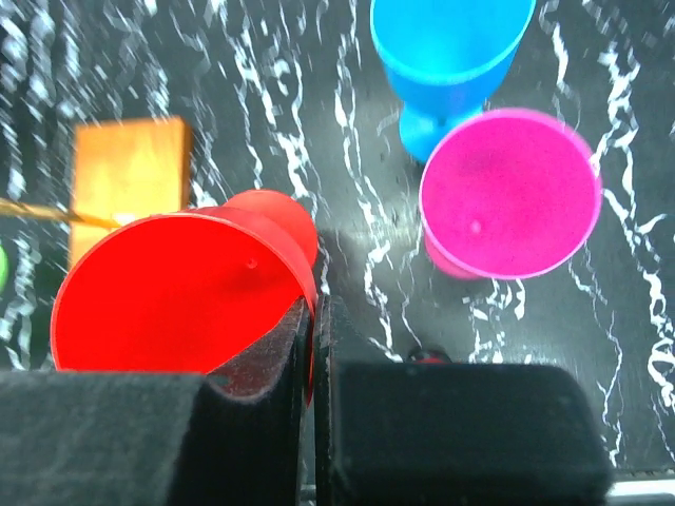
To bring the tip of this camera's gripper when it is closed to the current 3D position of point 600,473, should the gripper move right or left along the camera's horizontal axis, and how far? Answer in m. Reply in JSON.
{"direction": "right", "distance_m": 0.027}

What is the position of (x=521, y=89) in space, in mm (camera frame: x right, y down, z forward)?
(160, -146, 359)

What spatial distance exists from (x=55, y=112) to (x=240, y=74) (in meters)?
0.219

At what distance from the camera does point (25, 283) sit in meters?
0.444

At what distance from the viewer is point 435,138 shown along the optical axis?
14.07 inches

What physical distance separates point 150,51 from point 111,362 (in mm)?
403

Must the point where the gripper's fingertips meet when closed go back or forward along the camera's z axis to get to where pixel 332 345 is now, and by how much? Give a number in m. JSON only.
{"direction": "back", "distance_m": 0.056}

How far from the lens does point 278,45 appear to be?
1.332 ft

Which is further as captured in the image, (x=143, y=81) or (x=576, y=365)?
(x=143, y=81)

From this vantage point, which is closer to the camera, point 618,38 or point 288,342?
point 288,342

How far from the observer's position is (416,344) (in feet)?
1.186

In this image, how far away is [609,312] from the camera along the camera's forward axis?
33.4 centimetres

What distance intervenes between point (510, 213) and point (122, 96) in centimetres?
40.6

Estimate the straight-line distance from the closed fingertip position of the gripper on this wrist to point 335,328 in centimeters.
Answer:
4.4

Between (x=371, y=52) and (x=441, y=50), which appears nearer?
(x=441, y=50)

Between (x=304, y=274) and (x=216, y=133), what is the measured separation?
1.046 feet

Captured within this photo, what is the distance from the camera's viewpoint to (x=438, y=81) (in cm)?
21.2

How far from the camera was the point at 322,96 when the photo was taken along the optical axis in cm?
39.4

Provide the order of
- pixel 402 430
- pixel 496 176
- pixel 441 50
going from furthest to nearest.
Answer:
pixel 441 50 → pixel 496 176 → pixel 402 430

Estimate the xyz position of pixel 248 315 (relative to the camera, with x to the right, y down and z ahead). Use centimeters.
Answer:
(-4.3, 2.8, 19.8)

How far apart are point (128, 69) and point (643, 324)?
0.544 m

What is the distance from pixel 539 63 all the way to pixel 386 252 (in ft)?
0.692

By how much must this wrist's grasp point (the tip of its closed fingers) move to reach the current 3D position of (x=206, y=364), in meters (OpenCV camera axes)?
(-0.050, 0.030, 0.031)

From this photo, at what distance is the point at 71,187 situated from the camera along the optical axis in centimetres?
44.1

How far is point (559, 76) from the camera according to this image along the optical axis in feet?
1.160

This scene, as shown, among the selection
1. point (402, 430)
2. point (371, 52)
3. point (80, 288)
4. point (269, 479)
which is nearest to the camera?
point (402, 430)

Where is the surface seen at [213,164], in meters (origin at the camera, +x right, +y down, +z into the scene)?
(-0.124, -0.091, 0.410)
